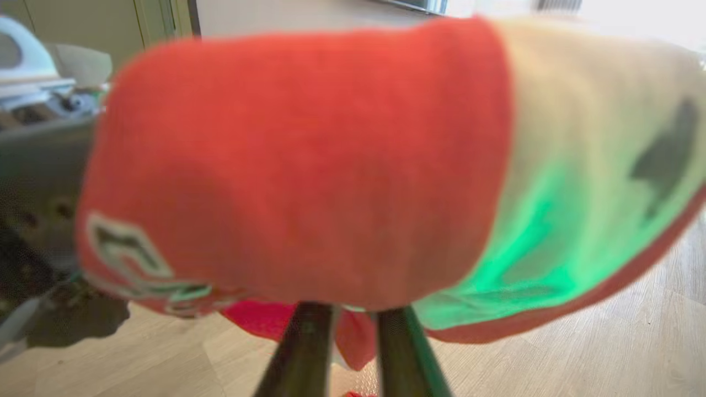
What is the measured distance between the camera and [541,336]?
676 millimetres

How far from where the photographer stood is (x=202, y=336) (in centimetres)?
61.6

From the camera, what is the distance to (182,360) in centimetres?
56.5

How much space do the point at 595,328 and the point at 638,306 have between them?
0.228 m

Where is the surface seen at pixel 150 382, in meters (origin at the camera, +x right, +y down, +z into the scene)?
(-0.394, 0.360, 0.517)

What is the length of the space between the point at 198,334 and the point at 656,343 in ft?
3.817

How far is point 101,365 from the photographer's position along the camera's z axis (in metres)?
0.532

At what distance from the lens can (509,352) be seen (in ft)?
2.078

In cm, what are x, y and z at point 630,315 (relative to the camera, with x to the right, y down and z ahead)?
(80.9, 34.0, 75.7)

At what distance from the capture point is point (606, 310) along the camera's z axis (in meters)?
0.770

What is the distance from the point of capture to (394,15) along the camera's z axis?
68.82 inches

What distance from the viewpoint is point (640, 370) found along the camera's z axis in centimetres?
61.4

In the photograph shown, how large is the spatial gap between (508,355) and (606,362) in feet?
0.829

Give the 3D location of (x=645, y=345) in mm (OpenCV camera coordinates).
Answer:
(769, 386, 672)

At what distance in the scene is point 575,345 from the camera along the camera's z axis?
0.662 m

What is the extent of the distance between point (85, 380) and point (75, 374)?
30mm
